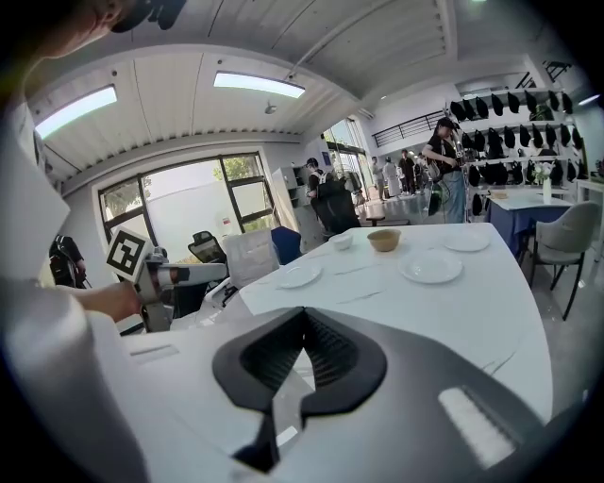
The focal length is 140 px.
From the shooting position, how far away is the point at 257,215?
10.293 feet

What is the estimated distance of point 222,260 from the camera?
199.1 cm

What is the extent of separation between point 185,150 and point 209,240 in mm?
1815

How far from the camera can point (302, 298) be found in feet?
1.101

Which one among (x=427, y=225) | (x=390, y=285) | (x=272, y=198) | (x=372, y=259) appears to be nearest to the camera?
(x=390, y=285)

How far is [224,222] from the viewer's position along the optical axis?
2.252 m

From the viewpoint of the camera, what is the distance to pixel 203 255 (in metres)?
1.798

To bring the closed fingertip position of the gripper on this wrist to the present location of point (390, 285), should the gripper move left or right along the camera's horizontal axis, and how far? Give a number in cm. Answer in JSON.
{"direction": "right", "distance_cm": 19.6}

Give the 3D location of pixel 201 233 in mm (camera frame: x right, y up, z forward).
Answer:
(-1570, 61, 1884)

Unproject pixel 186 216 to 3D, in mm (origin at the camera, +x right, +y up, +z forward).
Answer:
(-2273, 404, 2252)

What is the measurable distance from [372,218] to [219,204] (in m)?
2.813

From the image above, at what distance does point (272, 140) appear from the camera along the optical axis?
292.2 centimetres

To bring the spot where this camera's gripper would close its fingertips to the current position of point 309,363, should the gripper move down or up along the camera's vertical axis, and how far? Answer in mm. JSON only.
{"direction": "down", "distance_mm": 133}

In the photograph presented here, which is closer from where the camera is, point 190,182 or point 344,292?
point 344,292

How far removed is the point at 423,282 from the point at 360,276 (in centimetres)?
15.2

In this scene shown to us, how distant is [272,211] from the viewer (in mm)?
3374

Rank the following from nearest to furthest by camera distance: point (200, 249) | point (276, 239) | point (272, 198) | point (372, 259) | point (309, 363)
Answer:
point (309, 363) → point (372, 259) → point (276, 239) → point (200, 249) → point (272, 198)

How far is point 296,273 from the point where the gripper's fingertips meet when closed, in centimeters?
38.1

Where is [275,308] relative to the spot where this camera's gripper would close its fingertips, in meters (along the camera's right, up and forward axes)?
(-0.065, -0.120, 0.216)

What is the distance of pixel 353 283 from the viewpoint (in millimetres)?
334

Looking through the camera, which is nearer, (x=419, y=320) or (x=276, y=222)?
(x=419, y=320)

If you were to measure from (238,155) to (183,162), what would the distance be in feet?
3.968

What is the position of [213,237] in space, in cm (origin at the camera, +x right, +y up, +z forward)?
(-147.4, 0.3, 207.4)

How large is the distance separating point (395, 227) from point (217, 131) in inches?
131.44

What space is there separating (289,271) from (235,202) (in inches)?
111.85

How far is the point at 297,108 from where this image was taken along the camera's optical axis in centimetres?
224.4

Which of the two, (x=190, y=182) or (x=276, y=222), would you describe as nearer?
(x=190, y=182)
